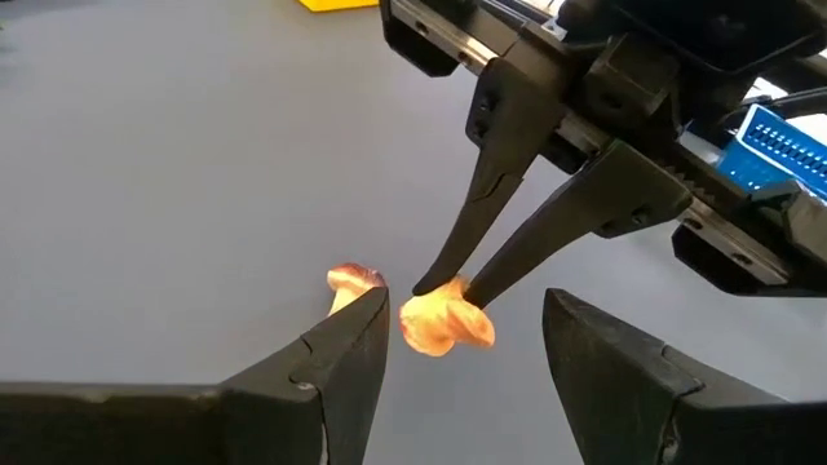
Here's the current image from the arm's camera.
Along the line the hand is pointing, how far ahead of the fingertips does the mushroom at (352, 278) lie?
7.9cm
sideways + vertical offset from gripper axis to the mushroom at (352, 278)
left: 4.1cm, down: 2.9cm
